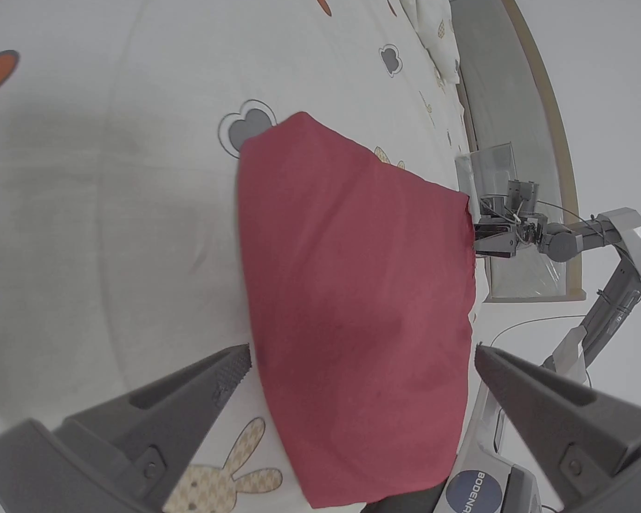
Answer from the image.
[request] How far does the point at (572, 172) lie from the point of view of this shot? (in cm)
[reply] Approximately 59.1 cm
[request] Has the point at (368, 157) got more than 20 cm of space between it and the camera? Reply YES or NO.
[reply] NO
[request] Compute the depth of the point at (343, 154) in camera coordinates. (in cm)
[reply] Approximately 10.6 cm
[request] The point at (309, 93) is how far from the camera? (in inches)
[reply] Approximately 6.1 in
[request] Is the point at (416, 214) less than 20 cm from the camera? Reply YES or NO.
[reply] YES
